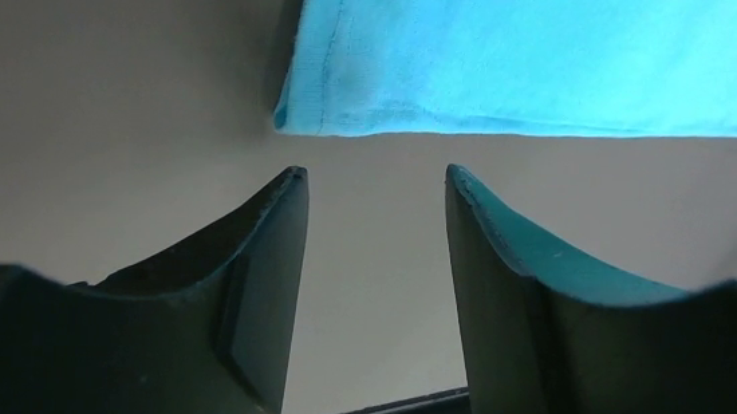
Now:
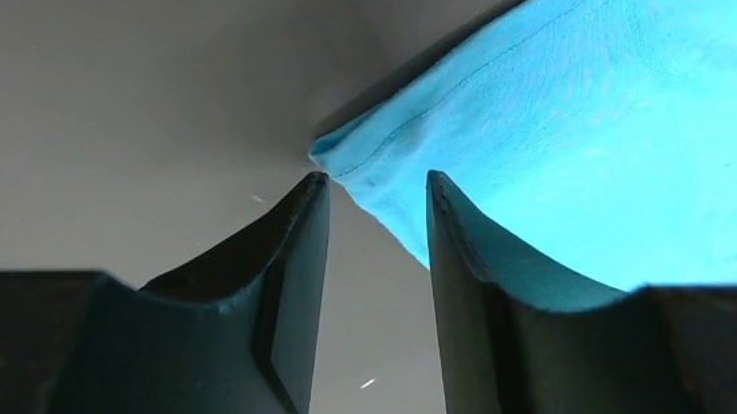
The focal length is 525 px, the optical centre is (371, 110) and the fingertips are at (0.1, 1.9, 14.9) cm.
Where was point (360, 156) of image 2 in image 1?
[316, 102]
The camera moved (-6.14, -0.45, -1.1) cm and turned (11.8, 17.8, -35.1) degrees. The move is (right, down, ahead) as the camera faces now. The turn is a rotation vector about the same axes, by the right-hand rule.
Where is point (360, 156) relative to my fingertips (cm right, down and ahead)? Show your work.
Same point in image 1: (316, 102)
Lens distortion: small
Corrected for the turn = (316, 102) rotated by (-11.8, -17.8, 35.1) degrees = (131, 123)
Shift in x = 131 - 360 = -229 px
Pixels from centre = 131 - 371 = -240 px
Depth = (focal length × move right - pixels from centre × move ahead) / shift = (525 × (-6.14) - (-240) × (-1.1)) / (-229) = (-3223.5 - 264) / (-229) = -3487.5 / (-229) = 15.2 cm
Right of the camera = (x - centre x) × depth / focal length = (360 - 371) × 15.2 / 525 = -0.3 cm
Down from the camera = (y - centre y) × depth / focal length = (156 - 110) × 15.2 / 525 = 1.3 cm
Offset = (right, down, depth) - fingertips = (-0.3, 1.3, 15.2) - (0.1, 1.9, 14.9) = (-0.4, -0.6, 0.3) cm
Between the fingers? maybe
